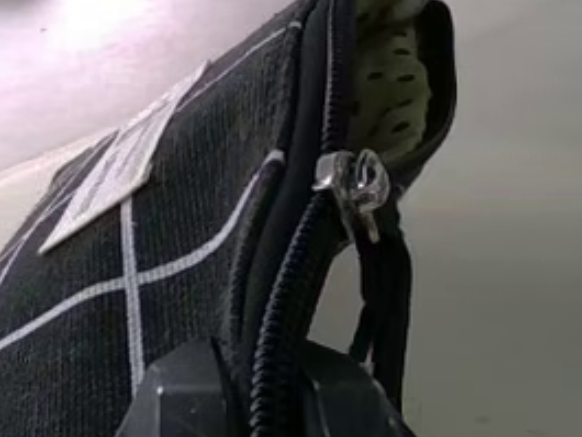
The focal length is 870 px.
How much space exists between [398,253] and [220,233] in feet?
0.078

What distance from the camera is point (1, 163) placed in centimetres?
29.2

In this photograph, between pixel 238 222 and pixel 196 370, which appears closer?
pixel 196 370

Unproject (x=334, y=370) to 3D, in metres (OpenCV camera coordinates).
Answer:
(0.004, 0.014, 0.082)

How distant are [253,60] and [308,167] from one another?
4.0cm

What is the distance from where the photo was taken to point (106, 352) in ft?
0.365

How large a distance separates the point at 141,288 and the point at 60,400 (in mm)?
19

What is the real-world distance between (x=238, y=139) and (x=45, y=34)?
1.089ft

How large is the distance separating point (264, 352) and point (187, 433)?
16mm

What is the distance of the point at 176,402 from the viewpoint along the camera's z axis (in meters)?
0.075

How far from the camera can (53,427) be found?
0.344ft

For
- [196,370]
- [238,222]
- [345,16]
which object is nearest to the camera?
[196,370]

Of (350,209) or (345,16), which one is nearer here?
(350,209)

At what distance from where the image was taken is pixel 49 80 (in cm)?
36.7

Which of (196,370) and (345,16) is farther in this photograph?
(345,16)

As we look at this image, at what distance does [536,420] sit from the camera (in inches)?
7.22

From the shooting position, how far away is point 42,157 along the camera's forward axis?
0.964ft

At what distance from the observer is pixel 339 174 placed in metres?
0.104

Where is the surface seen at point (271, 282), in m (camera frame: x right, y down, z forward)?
(-0.002, 0.007, 0.093)

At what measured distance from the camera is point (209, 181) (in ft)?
0.404

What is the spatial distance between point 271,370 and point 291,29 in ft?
0.249

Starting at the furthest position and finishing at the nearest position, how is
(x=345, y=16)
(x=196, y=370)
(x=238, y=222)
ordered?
(x=345, y=16)
(x=238, y=222)
(x=196, y=370)

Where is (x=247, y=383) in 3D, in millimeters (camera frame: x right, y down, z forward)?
(-4, 16, 81)
